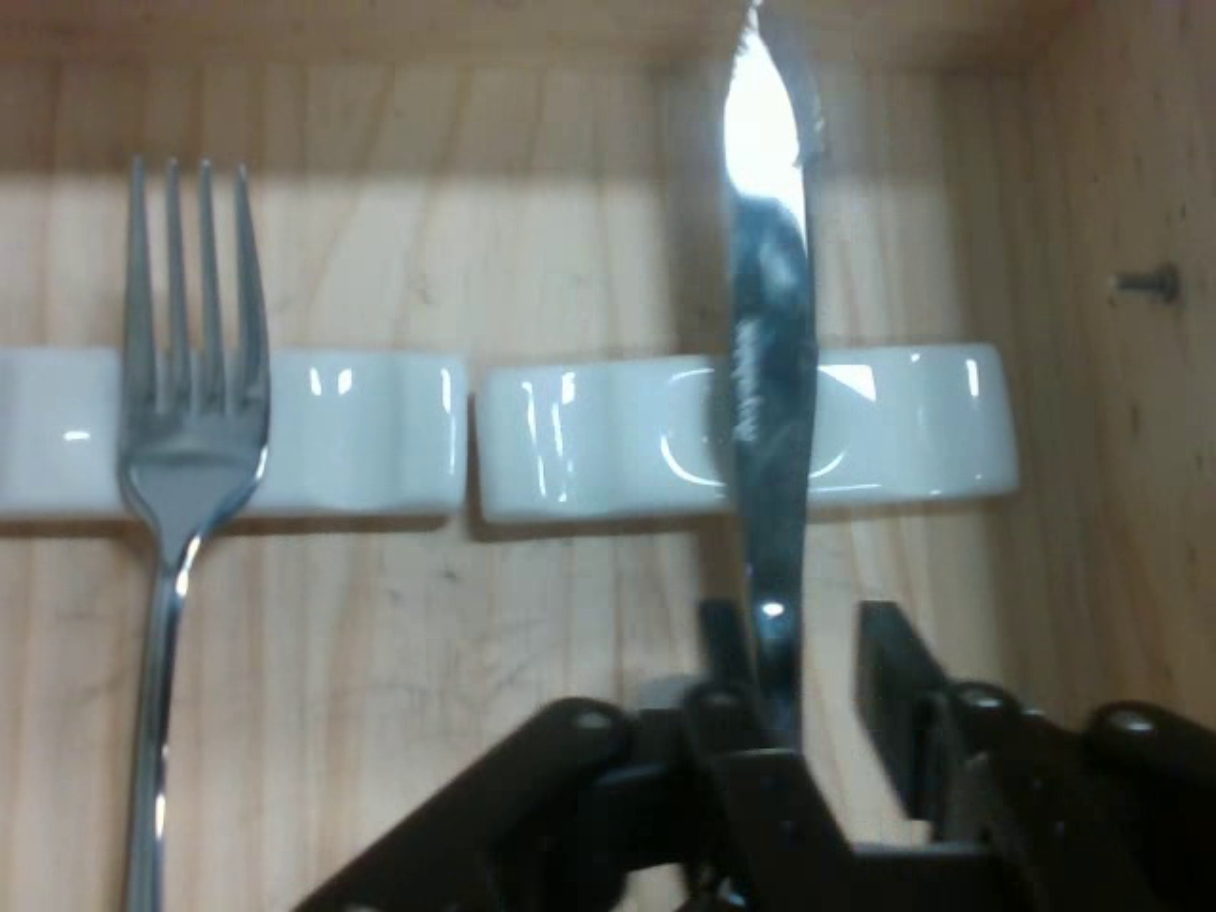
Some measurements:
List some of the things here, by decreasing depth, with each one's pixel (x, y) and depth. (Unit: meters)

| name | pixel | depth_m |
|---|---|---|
| white ceramic cutlery rest | [578, 441] | 0.233 |
| white ceramic cutlery rest | [352, 432] | 0.228 |
| metal screw | [1163, 282] | 0.223 |
| silver fork | [194, 432] | 0.221 |
| metal screw | [975, 696] | 0.139 |
| metal screw | [1129, 721] | 0.135 |
| metal screw | [589, 721] | 0.134 |

